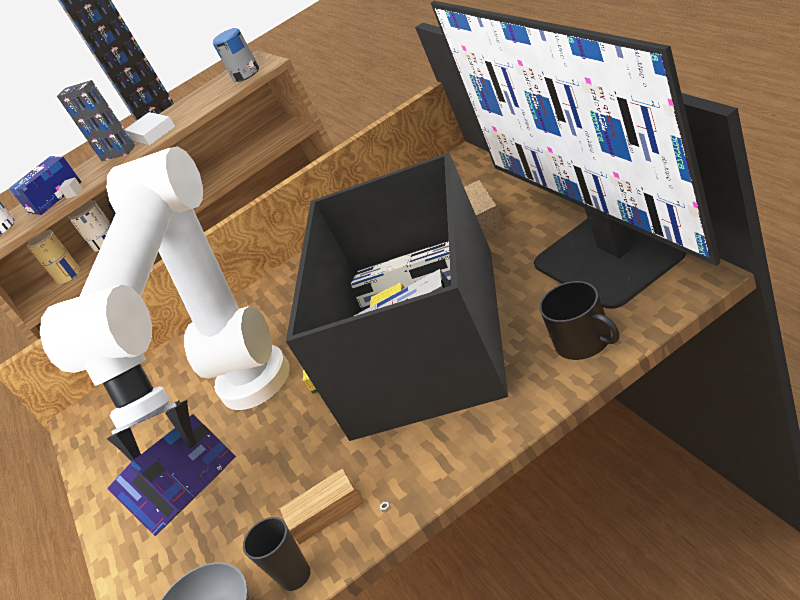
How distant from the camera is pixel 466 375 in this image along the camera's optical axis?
1.294 m

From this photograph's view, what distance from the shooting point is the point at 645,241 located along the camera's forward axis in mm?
1452

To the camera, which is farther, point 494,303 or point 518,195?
point 518,195

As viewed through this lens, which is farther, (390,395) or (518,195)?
(518,195)

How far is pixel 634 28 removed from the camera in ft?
11.827

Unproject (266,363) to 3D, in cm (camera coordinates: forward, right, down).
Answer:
(156.4, -23.6, 11.2)

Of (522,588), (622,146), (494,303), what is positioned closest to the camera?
(622,146)

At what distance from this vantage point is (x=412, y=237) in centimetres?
159.2

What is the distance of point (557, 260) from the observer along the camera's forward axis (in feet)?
4.939

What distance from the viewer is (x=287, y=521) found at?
1.254 meters

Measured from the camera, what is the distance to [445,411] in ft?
4.396

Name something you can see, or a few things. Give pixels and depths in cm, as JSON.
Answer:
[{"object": "cup", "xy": [281, 560], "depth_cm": 115.6}, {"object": "mug", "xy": [581, 329], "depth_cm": 128.3}]

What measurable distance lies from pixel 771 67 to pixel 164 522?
2613 mm

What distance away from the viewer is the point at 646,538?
182.9 cm

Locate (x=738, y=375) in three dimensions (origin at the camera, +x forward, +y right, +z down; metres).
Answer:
(1.542, 0.590, 0.132)

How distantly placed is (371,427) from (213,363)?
0.318 metres

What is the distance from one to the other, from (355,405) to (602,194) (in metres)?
0.492

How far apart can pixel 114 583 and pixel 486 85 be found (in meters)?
0.976
